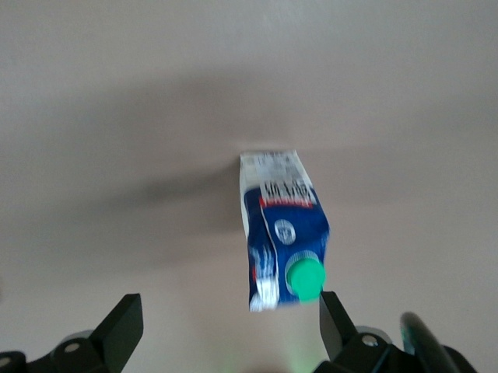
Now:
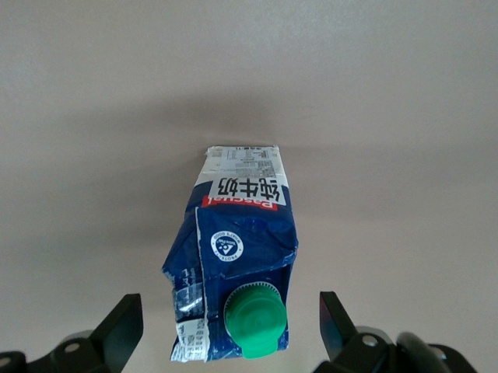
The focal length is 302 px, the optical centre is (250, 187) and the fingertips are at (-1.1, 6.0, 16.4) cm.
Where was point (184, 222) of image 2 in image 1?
[254, 217]
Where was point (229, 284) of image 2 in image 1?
[289, 257]
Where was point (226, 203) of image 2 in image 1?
[278, 204]
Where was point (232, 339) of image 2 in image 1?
[293, 292]
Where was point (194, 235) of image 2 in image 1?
[263, 226]
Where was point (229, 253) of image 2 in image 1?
[287, 238]
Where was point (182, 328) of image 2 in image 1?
[261, 287]
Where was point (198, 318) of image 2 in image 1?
[271, 280]
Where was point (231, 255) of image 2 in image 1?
[289, 239]
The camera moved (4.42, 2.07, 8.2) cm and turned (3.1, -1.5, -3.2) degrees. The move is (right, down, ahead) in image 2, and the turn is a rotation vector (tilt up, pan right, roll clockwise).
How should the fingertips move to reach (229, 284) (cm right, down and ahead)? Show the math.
In image 1: (289, 257)
Lens distortion: small
With the camera's turn undone = (289, 257) rotated by (-3.1, 1.5, 3.2) degrees = (293, 277)
Disparity in x = 293 − 229 = 64 px
Pixels from centre = 293 − 250 = 43 px
Depth = (focal length × move right − pixels from centre × move ahead) ÷ disparity = (302 × 4.42 − 43 × 8.2) ÷ 64 = (1334.84 − 352.6) ÷ 64 = 982.24 ÷ 64 = 15.3 cm
Right of the camera = (x − centre x) × depth ÷ focal length = (229 − 250) × 15.3 ÷ 302 = -1.1 cm
Down from the camera = (y − centre y) × depth ÷ focal length = (284 − 187) × 15.3 ÷ 302 = 4.9 cm
Offset = (right, down, depth) − fingertips = (-1.1, 4.9, 15.3) − (-1.1, 6.0, 16.4) = (0.0, -1.1, -1.1) cm
Would the fingertips close on that exact spot? maybe
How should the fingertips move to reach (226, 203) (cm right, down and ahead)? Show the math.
In image 1: (278, 204)
Lens distortion: small
With the camera's turn undone = (278, 204) rotated by (-3.1, 1.5, 3.2) degrees = (285, 222)
Disparity in x = 285 − 226 = 59 px
Pixels from centre = 285 − 250 = 35 px
Depth = (focal length × move right − pixels from centre × move ahead) ÷ disparity = (302 × 4.42 − 35 × 8.2) ÷ 59 = (1334.84 − 287) ÷ 59 = 1047.84 ÷ 59 = 17.8 cm
Right of the camera = (x − centre x) × depth ÷ focal length = (226 − 250) × 17.8 ÷ 302 = -1.4 cm
Down from the camera = (y − centre y) × depth ÷ focal length = (203 − 187) × 17.8 ÷ 302 = 0.9 cm
Offset = (right, down, depth) − fingertips = (-1.4, 0.9, 17.8) − (-1.1, 6.0, 16.4) = (-0.3, -5.1, 1.4) cm
Would the fingertips close on that exact spot? no
